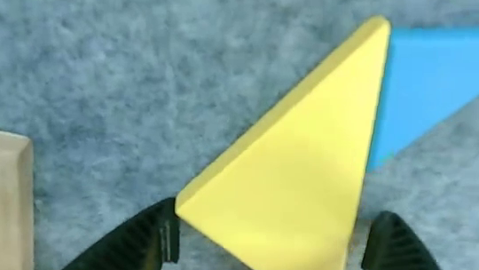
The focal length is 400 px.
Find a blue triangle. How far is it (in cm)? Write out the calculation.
Location: (430, 80)
Endpoints: (381, 92), (461, 107)
Apparent size = √((461 − 381)² + (107 − 92)²) = 81 px
Actual size ≈ 1.9 cm
Distance from the camera = focal length × actual size ÷ apparent size = 400 × 1.9 ÷ 81 = 9.4 cm
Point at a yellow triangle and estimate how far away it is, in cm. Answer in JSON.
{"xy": [277, 200], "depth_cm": 10.8}
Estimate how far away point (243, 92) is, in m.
0.101
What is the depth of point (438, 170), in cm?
11.0
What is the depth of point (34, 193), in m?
0.117
